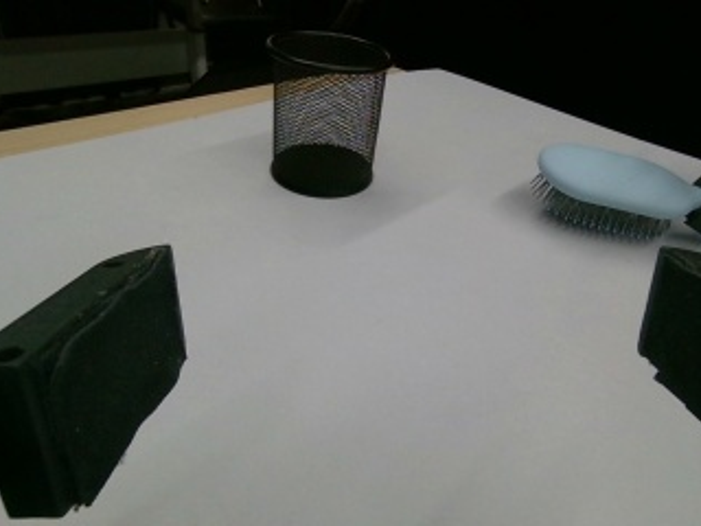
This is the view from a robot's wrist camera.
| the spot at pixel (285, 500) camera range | 7.2 inches |
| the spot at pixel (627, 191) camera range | 13.4 inches |
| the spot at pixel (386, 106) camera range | 21.3 inches |
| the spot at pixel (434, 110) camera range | 21.5 inches |
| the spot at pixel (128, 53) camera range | 63.0 inches |
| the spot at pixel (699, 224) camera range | 13.3 inches |
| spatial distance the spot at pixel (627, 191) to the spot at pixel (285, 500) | 12.4 inches |
